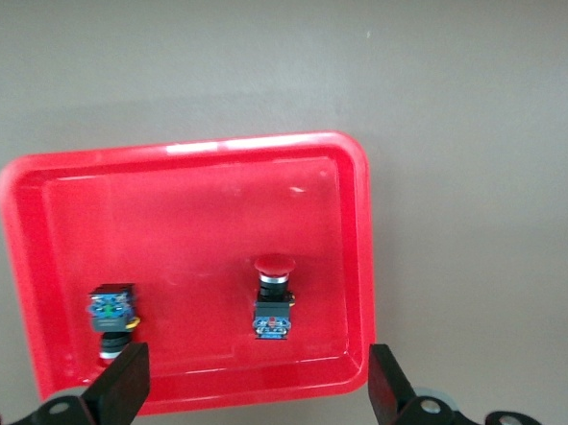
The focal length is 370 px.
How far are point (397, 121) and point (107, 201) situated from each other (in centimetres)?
29.1

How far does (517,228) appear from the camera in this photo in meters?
0.389

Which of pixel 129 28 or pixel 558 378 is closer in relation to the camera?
pixel 129 28

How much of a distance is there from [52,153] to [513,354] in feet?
1.673

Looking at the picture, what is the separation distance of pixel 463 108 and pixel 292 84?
0.170 metres

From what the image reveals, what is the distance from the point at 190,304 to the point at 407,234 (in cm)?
23.2

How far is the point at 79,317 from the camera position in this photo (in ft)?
1.225

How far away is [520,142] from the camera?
0.374 m

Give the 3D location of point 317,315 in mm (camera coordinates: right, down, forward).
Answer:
(35, 107, 389)

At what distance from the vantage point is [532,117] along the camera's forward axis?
370mm

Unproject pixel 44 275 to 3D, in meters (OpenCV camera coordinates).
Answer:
(-0.228, 0.061, 0.352)

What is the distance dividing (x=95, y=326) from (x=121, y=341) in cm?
2.8

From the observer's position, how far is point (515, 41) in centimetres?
35.6

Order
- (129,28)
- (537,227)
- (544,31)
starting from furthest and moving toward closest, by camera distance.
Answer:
(537,227)
(544,31)
(129,28)

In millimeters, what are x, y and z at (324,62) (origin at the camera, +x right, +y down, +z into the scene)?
(38, -141, 348)

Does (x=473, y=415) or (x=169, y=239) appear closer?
(x=169, y=239)

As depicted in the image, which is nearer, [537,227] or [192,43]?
[192,43]

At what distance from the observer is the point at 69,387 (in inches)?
14.74

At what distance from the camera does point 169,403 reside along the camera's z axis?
36.6cm

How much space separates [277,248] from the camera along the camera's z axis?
1.227 feet

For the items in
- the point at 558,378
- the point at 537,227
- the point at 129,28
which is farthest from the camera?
the point at 558,378

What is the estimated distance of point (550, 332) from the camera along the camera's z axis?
0.412m

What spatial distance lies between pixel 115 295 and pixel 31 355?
129 mm
